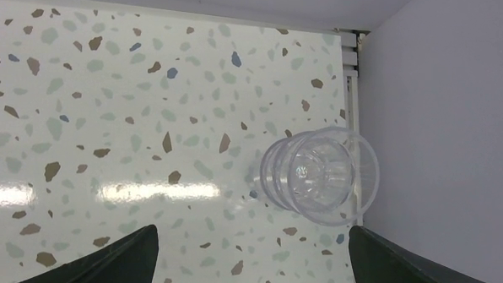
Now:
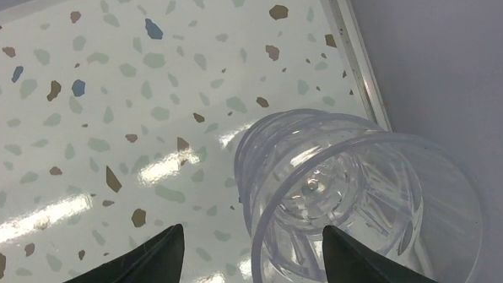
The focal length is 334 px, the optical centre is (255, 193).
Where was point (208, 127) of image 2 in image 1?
[247, 135]
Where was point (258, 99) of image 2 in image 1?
[286, 130]
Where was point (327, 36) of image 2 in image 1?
[341, 110]
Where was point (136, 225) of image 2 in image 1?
[170, 182]
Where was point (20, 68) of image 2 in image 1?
[139, 45]
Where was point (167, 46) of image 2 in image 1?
[241, 73]
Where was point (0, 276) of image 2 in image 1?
[48, 180]
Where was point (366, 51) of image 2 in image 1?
[360, 132]
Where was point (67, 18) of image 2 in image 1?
[185, 29]
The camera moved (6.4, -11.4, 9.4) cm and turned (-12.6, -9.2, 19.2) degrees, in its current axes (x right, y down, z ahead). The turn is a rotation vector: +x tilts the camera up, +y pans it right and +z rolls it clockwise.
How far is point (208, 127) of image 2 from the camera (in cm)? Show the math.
In image 1: (247, 135)
Lens distortion: small
Without the rotation = (247, 135) rotated by (12.6, 9.2, -19.2) degrees = (268, 53)
Shift in y = 53 - 127 = -74 px
Pixels from centre = 53 - 193 = -140 px
Depth = (focal length * move down - pixels from centre * move ahead) / shift = (334 * (-11.4) - (-140) * 9.4) / (-74) = (-3807.6 - (-1316)) / (-74) = -2491.6 / (-74) = 33.7 cm
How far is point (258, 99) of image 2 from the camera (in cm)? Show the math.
In image 1: (286, 130)
Lens distortion: small
Without the rotation = (286, 130) rotated by (12.6, 9.2, -19.2) degrees = (307, 31)
Shift in y = 31 - 99 = -68 px
Pixels from centre = 31 - 193 = -162 px
Depth = (focal length * move down - pixels from centre * move ahead) / shift = (334 * (-11.4) - (-162) * 9.4) / (-68) = (-3807.6 - (-1522.8)) / (-68) = -2284.8 / (-68) = 33.6 cm
